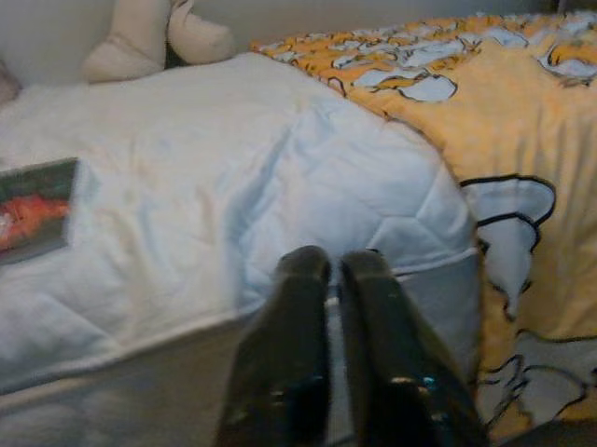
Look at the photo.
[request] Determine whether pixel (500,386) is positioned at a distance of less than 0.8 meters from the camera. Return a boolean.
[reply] true
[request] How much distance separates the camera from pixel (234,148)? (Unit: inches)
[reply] 21.1 inches
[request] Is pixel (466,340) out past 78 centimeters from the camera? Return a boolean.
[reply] false
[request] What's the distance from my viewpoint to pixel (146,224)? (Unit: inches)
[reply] 15.9 inches
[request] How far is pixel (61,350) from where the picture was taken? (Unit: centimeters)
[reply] 34.1 centimeters
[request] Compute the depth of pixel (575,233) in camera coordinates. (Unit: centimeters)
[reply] 45.1 centimeters
